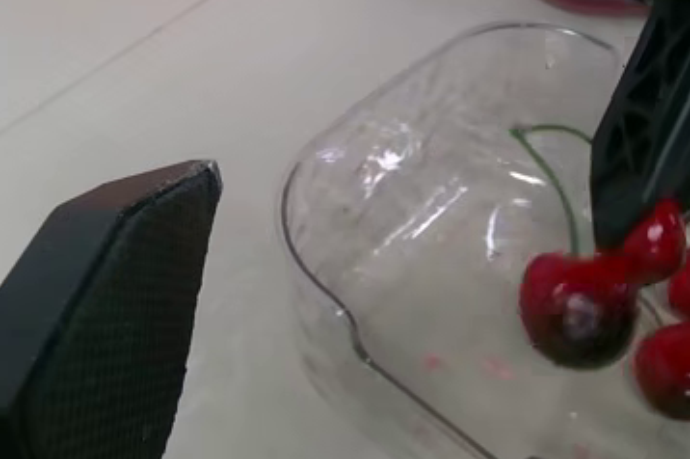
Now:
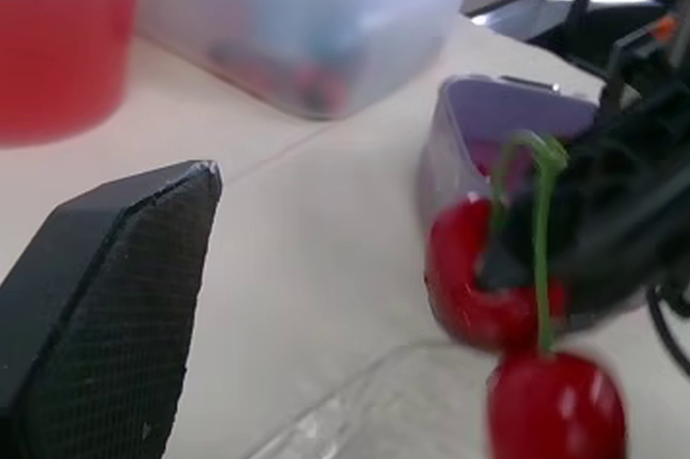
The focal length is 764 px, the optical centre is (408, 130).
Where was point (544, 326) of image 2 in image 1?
moved
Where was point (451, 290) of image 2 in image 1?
moved
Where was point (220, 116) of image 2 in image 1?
out of view
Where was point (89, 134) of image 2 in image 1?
out of view
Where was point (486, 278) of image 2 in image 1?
moved
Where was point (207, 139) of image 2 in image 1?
out of view
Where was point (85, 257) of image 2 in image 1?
on the gripper
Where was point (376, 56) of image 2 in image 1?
out of view
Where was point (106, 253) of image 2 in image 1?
on the gripper
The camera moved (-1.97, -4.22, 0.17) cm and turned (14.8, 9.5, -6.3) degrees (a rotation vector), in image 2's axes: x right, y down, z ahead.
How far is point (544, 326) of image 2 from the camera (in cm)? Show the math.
In image 1: it moved, so can't triangulate
Estimated depth ~ 13.9 cm
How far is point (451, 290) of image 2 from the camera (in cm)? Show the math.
In image 1: it moved, so can't triangulate
Estimated depth ~ 13.7 cm
